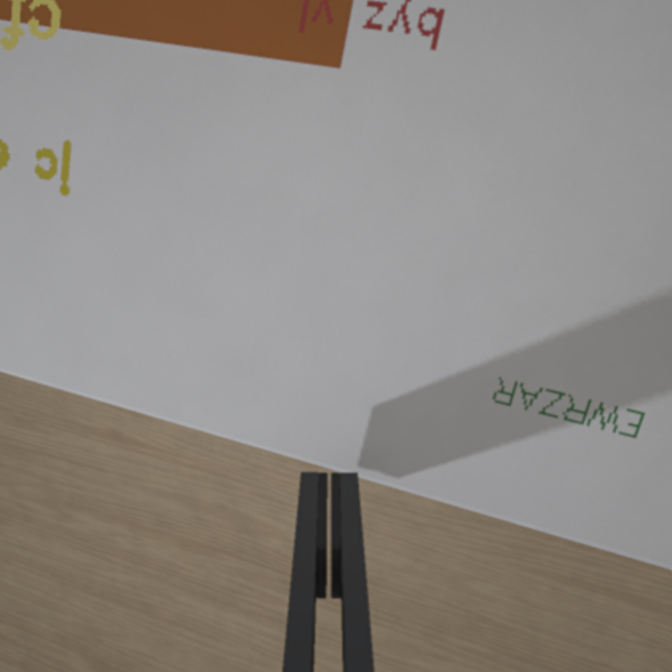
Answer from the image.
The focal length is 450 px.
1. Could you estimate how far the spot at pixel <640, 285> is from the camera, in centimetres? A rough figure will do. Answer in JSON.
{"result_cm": 9}
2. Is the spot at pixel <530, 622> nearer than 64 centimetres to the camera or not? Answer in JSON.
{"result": false}
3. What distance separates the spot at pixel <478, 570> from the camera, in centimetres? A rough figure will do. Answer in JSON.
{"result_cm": 99}
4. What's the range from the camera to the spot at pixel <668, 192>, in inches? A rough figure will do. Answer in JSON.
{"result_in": 3}
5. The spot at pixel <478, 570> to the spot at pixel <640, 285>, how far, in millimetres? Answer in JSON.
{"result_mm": 1068}
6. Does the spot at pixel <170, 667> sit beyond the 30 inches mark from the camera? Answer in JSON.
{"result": true}
